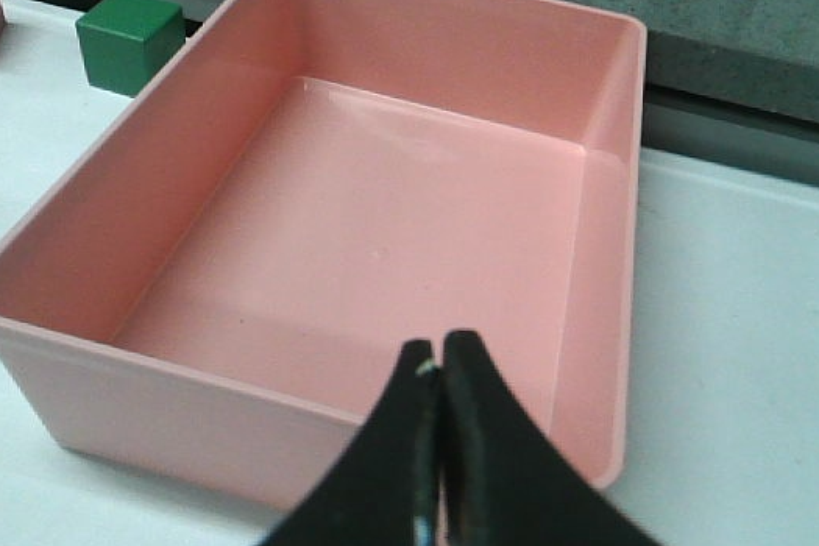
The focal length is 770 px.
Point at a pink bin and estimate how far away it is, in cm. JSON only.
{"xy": [382, 155], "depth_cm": 50.5}
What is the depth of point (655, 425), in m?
0.388
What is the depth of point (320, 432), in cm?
26.6
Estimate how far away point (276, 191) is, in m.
0.467
